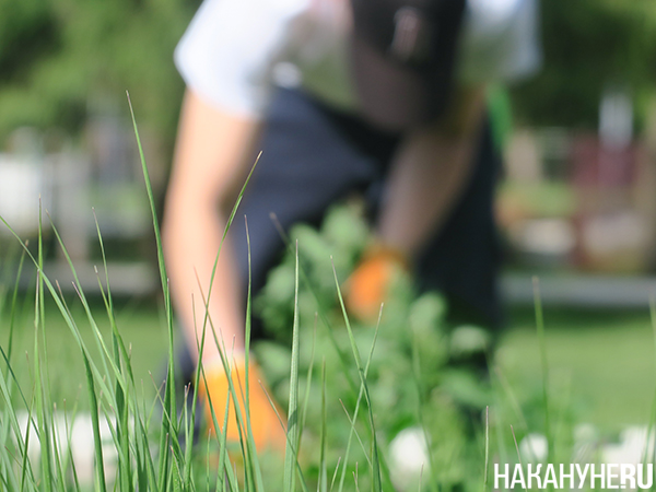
I'm trying to figure out if the orange glove at [257, 403] or pixel [478, 289] is closer to the camera. Which? Return JSON.
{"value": "orange glove at [257, 403]"}
Pick the nearer of pixel [433, 132] and pixel [399, 362]. Return JSON.
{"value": "pixel [399, 362]"}
depth from camera for pixel [231, 164]
Answer in metres. Return JSON.
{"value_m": 1.92}
